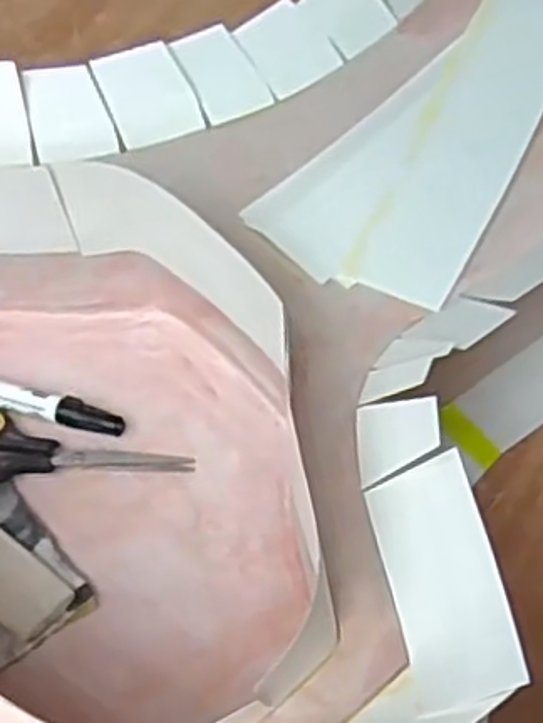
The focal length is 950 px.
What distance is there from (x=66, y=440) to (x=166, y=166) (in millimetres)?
161

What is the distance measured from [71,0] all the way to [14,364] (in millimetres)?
389

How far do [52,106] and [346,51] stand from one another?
0.172 m

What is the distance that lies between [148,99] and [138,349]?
138 millimetres

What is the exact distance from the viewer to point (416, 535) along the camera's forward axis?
43.2 cm

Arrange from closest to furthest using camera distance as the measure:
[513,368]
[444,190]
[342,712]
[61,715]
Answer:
[342,712] < [61,715] < [444,190] < [513,368]

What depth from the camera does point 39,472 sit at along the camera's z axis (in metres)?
0.548

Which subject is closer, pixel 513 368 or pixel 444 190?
pixel 444 190

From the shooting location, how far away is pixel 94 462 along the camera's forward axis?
21.69 inches

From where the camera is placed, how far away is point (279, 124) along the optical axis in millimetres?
568

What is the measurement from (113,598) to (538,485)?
0.270m

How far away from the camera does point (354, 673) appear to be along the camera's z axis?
403 millimetres

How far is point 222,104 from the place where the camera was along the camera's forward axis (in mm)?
580

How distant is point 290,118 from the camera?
571 mm

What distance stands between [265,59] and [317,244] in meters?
0.133

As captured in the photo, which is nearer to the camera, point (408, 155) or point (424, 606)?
point (424, 606)

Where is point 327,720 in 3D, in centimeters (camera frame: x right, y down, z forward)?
(2.3, 15.5, 39.2)

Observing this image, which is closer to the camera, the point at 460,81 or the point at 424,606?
the point at 424,606

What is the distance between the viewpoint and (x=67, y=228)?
0.536 metres

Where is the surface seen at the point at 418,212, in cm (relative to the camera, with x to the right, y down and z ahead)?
(8.0, -7.8, 52.4)

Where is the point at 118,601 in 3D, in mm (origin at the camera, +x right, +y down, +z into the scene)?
(-82, 129, 509)

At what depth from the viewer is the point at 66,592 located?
19.86 inches

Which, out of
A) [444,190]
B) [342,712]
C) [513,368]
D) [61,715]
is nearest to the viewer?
[342,712]
